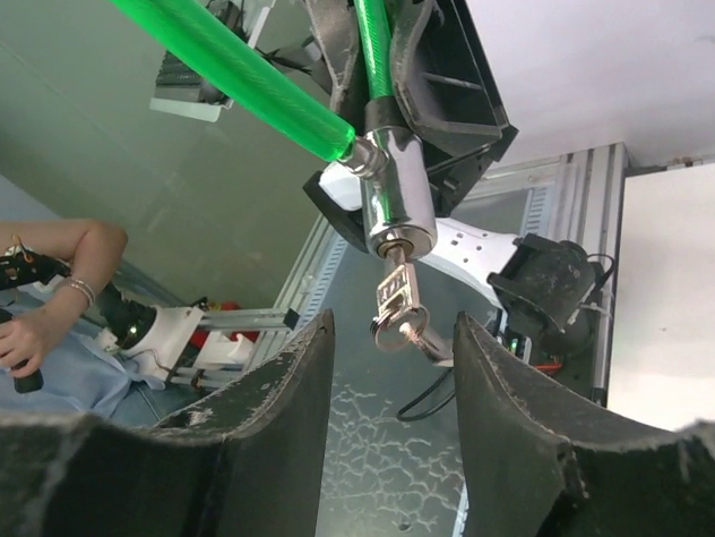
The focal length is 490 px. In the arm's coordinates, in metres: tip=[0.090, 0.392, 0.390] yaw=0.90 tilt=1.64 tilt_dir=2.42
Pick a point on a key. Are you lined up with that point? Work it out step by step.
Key: pixel (397, 300)
Going straight down, the gripper lands at: (394, 322)
Offset right in the picture ≈ 0.007 m
Offset up in the picture ≈ -0.002 m
Picture right, in the arm's axes = (cos(yaw), sin(yaw)) = (cos(0.90), sin(0.90)) = (0.622, 0.783)
Picture up, in the arm's axes = (-sin(yaw), cos(yaw)) = (-0.783, 0.622)
Move = offset right * picture right + offset up * picture up = 0.007 * (0.622, 0.783) + (-0.002) * (-0.783, 0.622) = (0.006, 0.004) m
New position = tip + move = (0.090, 0.392) + (0.006, 0.004) = (0.096, 0.396) m
Distance to move = sqrt(0.006^2 + 0.004^2) = 0.007 m
Lined up (within 0.02 m)? 0.007 < 0.02, so yes
